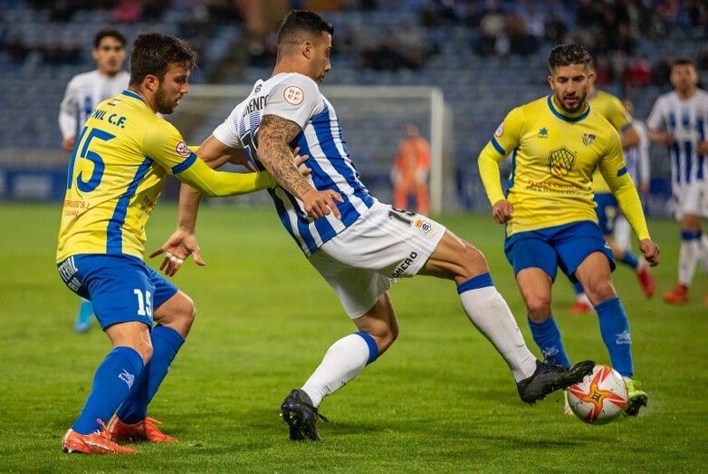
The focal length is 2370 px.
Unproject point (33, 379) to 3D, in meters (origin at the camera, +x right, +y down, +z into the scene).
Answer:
(-2.20, 0.97, 16.23)

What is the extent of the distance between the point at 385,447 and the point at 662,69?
1959 inches

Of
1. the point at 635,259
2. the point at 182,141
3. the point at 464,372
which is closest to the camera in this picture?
the point at 182,141

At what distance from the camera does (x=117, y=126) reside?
1136 centimetres

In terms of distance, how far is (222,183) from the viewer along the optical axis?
38.6 ft

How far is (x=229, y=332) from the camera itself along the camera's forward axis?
21453mm

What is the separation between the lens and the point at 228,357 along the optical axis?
1864 centimetres

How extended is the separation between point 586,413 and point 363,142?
49.6 meters

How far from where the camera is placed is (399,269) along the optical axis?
11797 millimetres

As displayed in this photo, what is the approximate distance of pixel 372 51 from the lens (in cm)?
6700

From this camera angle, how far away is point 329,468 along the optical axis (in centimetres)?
1073

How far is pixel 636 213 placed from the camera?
1465 centimetres

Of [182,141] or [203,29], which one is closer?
[182,141]

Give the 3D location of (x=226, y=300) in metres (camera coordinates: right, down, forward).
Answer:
(-1.41, 0.70, 26.25)

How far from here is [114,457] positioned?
431 inches

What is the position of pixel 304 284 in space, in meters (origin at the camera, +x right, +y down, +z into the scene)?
(-0.62, 0.59, 29.87)

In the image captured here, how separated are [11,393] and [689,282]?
13.2 meters

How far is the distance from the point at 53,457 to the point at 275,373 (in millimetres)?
6089

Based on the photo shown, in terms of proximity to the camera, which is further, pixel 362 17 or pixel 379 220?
pixel 362 17

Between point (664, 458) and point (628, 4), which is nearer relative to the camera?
point (664, 458)

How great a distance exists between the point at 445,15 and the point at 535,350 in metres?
49.2

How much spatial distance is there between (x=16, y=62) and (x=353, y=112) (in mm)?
12915

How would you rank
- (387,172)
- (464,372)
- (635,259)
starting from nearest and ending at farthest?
1. (464,372)
2. (635,259)
3. (387,172)
